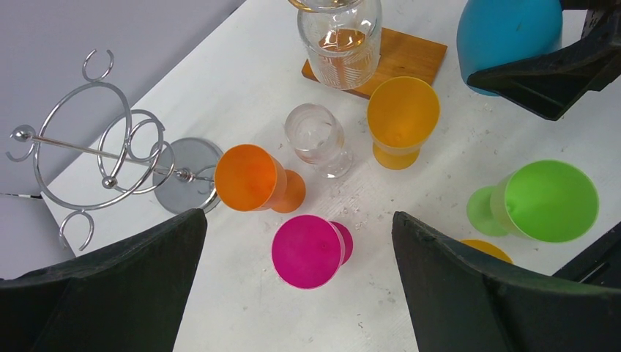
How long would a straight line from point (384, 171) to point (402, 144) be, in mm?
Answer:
161 millimeters
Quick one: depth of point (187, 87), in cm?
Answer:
62.2 centimeters
